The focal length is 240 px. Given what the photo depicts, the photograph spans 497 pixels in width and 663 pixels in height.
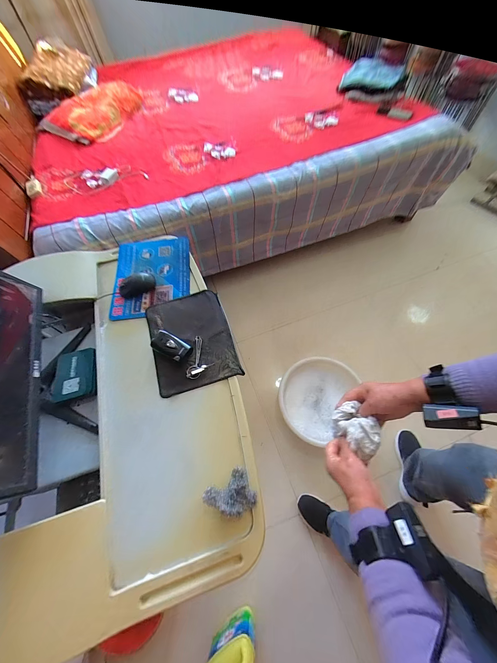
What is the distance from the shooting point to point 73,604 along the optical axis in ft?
1.156

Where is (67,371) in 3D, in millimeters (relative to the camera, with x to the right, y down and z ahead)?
(-418, 93, 544)

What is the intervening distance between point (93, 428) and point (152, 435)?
4.92 inches

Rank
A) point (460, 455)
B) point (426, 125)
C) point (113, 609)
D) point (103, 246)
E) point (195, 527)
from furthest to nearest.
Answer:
point (426, 125), point (103, 246), point (460, 455), point (195, 527), point (113, 609)

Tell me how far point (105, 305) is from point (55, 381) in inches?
8.19

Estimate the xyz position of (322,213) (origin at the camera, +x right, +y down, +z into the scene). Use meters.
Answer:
(0.376, -0.600, 1.201)

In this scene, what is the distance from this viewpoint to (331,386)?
1099mm

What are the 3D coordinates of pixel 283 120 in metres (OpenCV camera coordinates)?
(0.179, -1.086, 1.212)

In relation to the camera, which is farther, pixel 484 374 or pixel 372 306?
pixel 372 306

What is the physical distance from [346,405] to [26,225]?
1284mm

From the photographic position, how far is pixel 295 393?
42.73 inches

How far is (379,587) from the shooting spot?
0.905ft

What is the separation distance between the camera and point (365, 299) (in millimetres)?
1359

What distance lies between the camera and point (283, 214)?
1132mm

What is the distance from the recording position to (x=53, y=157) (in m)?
1.140

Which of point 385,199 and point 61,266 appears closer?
point 61,266

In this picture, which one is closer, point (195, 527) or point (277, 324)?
point (195, 527)

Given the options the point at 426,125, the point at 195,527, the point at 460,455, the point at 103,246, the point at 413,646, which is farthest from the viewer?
the point at 426,125

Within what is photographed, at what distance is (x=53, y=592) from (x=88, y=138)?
1678 millimetres

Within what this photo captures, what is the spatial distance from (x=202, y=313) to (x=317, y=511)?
0.892 m

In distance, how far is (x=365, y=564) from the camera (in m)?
0.305

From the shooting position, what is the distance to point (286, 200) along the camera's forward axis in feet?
3.431

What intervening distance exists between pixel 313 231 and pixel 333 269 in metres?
0.251
